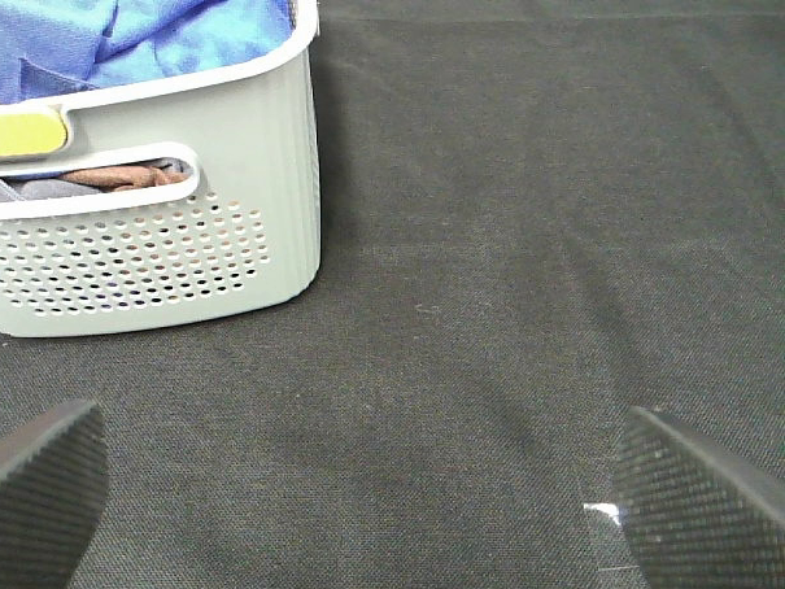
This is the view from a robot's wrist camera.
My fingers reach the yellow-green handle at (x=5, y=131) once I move 15.8 cm to the left, 3.3 cm up and 19.4 cm forward.
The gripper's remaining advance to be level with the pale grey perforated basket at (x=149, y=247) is 25.5 cm.
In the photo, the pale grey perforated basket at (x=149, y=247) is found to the left of the gripper.
